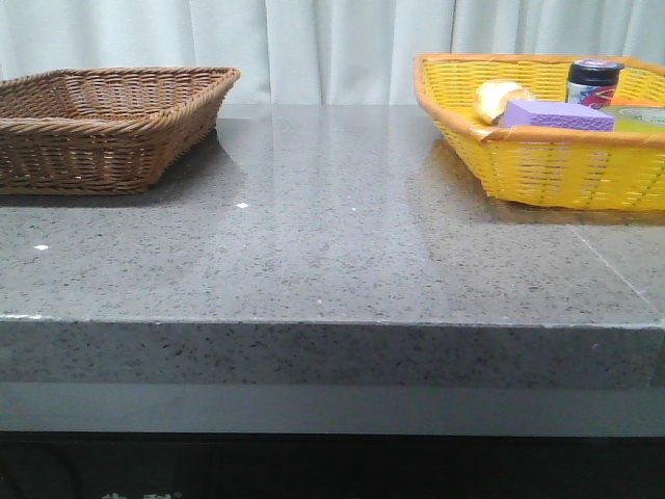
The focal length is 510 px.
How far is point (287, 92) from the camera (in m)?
0.826
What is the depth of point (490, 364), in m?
0.258
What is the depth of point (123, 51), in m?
0.822
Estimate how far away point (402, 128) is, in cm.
84.6
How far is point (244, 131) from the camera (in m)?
0.857
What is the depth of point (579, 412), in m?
0.294
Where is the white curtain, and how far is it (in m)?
(283, 52), 0.798 m
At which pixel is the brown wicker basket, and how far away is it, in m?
(181, 105), 0.669 m
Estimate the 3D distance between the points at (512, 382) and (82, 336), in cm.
21.8
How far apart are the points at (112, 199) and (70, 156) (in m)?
0.047
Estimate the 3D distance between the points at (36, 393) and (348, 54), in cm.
66.8
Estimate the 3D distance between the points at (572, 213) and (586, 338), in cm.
15.7
